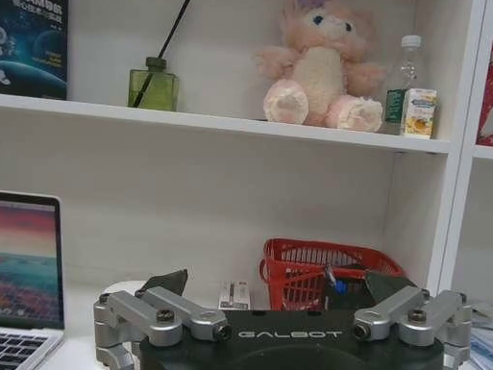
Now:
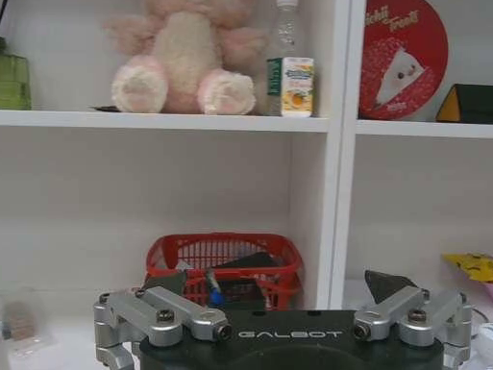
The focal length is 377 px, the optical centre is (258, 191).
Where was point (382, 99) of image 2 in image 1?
[486, 132]
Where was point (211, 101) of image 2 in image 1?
[346, 120]
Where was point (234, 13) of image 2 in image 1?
[360, 51]
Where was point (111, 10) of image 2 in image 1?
[252, 43]
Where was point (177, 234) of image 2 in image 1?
[281, 239]
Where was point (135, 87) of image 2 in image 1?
[287, 104]
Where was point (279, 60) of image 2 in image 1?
[401, 91]
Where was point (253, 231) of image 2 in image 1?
[349, 243]
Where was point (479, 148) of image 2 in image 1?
out of view
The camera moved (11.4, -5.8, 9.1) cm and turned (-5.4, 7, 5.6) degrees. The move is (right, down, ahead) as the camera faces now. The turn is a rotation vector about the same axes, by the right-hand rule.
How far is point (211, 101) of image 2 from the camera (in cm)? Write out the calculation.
Same point in image 1: (346, 120)
Lens distortion: small
With the camera's turn undone = (346, 120) rotated by (5.4, -7, -5.6) degrees = (291, 78)
Disparity in x = 291 - 211 = 80 px
Pixels from centre = 291 - 258 = 33 px
Depth = (focal length * move right - pixels from centre * move ahead) / disparity = (377 * 11.4 - 33 * 9.1) / 80 = (4297.8 - 300.3) / 80 = 3997.5 / 80 = 50.0 cm
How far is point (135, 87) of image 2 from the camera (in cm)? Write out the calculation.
Same point in image 1: (287, 104)
Lens distortion: small
With the camera's turn undone = (287, 104) rotated by (5.4, -7, -5.6) degrees = (230, 65)
Disparity in x = 230 - 135 = 95 px
Pixels from centre = 230 - 258 = -28 px
Depth = (focal length * move right - pixels from centre * move ahead) / disparity = (377 * 11.4 - (-28) * 9.1) / 95 = (4297.8 - (-254.8)) / 95 = 4552.6 / 95 = 47.9 cm
